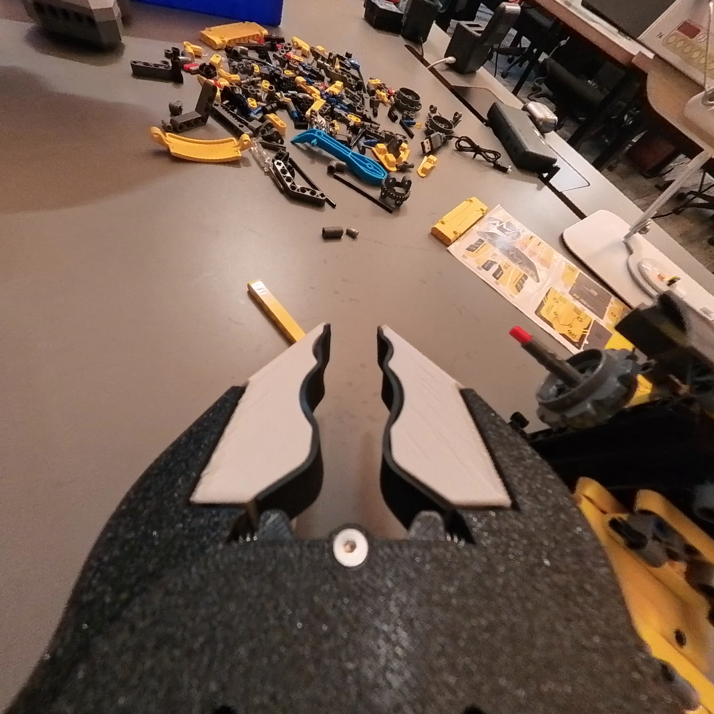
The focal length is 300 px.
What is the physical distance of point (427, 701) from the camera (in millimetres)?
37

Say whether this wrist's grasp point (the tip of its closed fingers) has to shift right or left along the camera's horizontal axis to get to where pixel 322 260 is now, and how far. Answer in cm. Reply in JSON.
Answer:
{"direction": "left", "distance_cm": 2.7}

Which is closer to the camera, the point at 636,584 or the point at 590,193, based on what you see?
the point at 636,584

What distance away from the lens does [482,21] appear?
2.734 meters

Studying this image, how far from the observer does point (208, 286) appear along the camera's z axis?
0.192m

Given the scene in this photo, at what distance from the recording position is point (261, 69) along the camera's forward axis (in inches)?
12.65

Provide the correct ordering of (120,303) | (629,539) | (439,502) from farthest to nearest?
(120,303) → (629,539) → (439,502)

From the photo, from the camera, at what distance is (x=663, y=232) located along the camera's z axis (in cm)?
45.3

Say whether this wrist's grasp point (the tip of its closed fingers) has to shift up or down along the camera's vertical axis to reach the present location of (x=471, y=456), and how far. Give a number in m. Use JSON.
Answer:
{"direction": "down", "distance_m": 0.039}

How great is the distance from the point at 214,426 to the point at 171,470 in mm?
14

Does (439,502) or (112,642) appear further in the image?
(439,502)

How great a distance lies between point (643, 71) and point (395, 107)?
1442 millimetres

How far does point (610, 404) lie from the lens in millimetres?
102

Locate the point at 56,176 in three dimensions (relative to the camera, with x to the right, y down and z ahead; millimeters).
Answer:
(-197, -118, 197)

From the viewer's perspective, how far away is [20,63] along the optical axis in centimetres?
23.4

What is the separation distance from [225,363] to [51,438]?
7.9cm

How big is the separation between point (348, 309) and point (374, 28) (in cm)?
58.9

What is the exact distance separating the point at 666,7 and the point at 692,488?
39.9 cm

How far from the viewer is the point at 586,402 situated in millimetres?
107

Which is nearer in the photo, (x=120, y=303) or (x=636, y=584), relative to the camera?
(x=636, y=584)

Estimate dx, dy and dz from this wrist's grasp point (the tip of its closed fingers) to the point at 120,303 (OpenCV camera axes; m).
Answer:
(-0.135, -0.016, 0.018)

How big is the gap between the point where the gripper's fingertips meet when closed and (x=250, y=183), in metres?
0.183

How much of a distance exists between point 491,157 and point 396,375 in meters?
0.439

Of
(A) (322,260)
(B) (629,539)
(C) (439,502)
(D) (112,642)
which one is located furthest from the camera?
(A) (322,260)

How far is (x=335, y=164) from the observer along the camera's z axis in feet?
0.928

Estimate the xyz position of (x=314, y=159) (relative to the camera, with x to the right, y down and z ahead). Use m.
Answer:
(-0.041, -0.190, 0.288)

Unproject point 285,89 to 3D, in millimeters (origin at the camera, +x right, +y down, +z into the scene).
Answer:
(-76, -285, 319)
